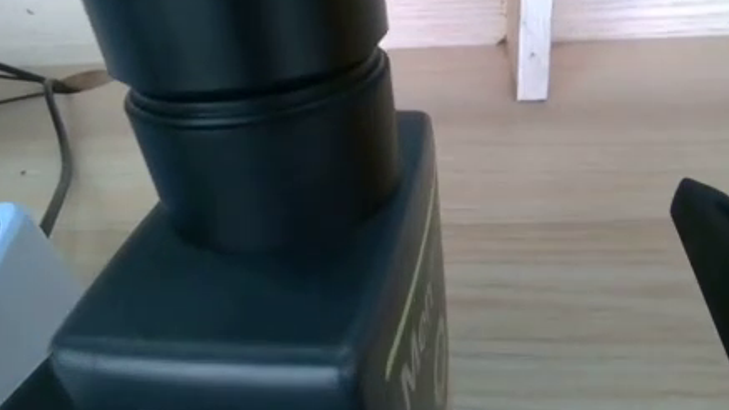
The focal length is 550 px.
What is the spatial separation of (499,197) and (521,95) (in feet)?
0.314

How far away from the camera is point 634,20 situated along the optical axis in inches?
14.26

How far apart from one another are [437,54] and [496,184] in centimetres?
17.3

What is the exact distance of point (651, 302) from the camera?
17.5cm

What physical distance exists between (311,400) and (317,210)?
0.069ft

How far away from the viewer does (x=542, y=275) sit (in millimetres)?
193

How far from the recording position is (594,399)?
150 mm

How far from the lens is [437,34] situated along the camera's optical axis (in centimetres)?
39.6

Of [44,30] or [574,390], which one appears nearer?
[574,390]

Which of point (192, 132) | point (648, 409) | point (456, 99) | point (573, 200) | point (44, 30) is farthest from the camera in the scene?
point (44, 30)

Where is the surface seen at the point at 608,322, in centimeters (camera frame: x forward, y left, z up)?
(17.1, -8.0, -3.9)

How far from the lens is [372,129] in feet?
0.205

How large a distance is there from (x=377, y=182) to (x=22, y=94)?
453mm

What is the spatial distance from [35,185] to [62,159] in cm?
2.6

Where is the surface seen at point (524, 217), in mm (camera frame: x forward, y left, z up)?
(222, -67, -5)

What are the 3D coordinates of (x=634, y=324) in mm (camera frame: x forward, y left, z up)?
(169, -88, -39)

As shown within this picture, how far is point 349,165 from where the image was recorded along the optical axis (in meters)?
0.062

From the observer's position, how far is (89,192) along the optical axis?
0.298 meters

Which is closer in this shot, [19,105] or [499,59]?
[499,59]

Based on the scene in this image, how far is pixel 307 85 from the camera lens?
0.056 meters

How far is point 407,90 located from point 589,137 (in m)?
0.121

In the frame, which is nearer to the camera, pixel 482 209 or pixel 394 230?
pixel 394 230

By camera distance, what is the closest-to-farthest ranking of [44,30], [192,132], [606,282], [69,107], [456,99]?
[192,132], [606,282], [456,99], [69,107], [44,30]
